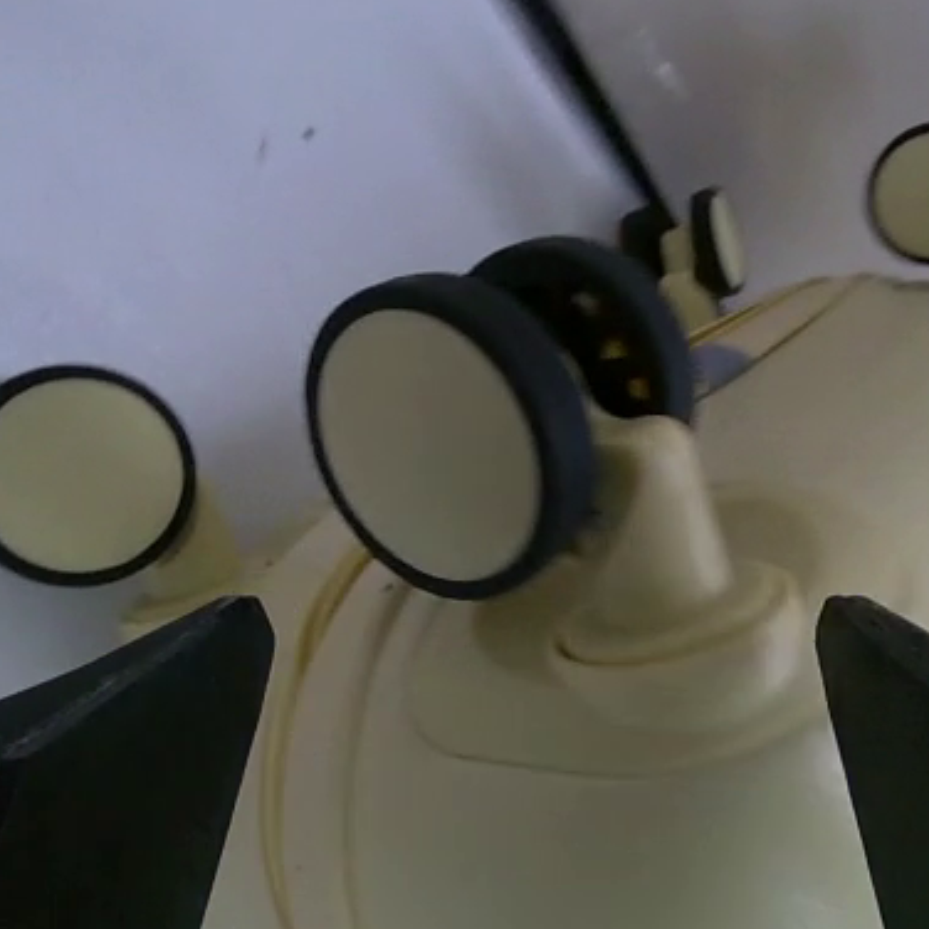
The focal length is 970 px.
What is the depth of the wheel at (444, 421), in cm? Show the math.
True size: about 5.4 cm
Edges: (377, 287), (524, 581)
Apparent size = sqrt((524 - 377)^2 + (581 - 287)^2) = 329 px
Depth = focal length * true size / apparent size = 970 * 5.4 / 329 = 15.9 cm
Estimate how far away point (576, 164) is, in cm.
46.0
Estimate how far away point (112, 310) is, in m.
0.283
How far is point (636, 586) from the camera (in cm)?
16.5
